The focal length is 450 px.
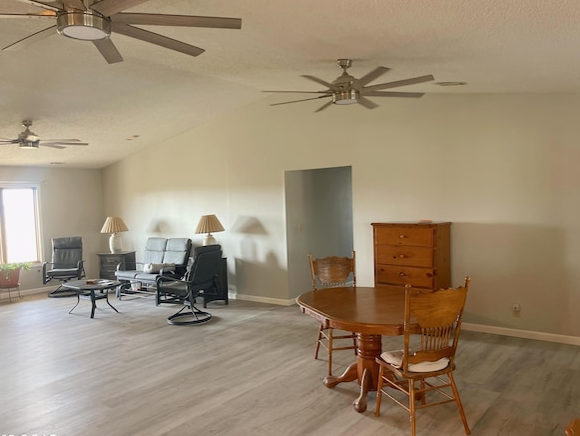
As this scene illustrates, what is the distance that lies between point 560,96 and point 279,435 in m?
4.13

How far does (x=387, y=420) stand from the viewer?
3045 millimetres

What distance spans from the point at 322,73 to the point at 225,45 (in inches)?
42.8

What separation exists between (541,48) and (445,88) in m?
1.89

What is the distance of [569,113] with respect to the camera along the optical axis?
4.45 meters

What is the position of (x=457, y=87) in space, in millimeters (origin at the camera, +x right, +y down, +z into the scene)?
(1686, -1309, 4526)

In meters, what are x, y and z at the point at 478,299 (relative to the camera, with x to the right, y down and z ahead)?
(2.13, 0.92, 5.05)

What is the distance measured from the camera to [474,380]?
3.68 m

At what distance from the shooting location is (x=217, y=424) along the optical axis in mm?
3083

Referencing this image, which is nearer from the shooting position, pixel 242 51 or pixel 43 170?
pixel 242 51

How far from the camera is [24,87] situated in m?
4.90

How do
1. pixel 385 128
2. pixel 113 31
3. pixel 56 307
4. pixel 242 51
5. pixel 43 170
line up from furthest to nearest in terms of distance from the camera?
pixel 43 170
pixel 56 307
pixel 385 128
pixel 242 51
pixel 113 31

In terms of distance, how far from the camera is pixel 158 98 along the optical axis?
19.5 ft

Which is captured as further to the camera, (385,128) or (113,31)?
(385,128)

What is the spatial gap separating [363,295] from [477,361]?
4.50ft

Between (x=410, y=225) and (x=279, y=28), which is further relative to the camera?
(x=410, y=225)

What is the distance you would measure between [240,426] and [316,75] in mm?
3164

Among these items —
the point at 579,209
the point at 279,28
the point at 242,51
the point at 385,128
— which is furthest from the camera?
the point at 385,128

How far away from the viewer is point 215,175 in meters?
7.39

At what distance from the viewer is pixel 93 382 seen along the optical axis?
3.91 meters

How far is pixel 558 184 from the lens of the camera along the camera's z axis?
4529 mm

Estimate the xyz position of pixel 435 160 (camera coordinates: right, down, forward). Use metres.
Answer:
(1.71, -0.67, 5.29)

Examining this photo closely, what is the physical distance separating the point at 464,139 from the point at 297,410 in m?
3.50
